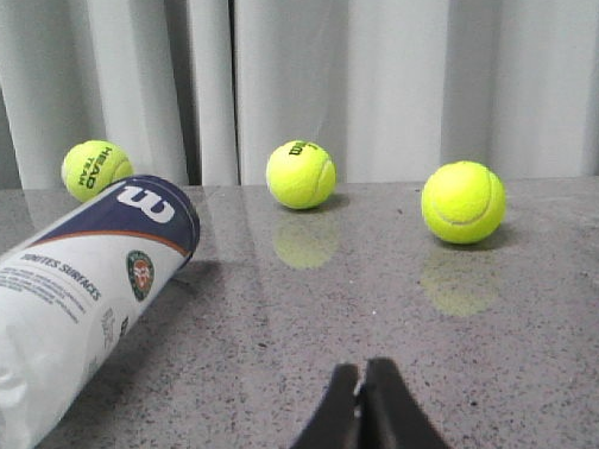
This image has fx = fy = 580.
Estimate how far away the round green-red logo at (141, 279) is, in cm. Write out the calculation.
Physical size: about 2.8 cm
Opposite edges: (138, 251), (144, 298)
Size in the image = sqrt((144 - 138)^2 + (298 - 251)^2) = 47 px
Distance from the camera = focal length * physical size / size in the image = 580 * 2.8 / 47 = 34.6 cm
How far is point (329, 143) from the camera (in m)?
0.680
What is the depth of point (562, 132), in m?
0.660
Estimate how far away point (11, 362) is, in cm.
24.0
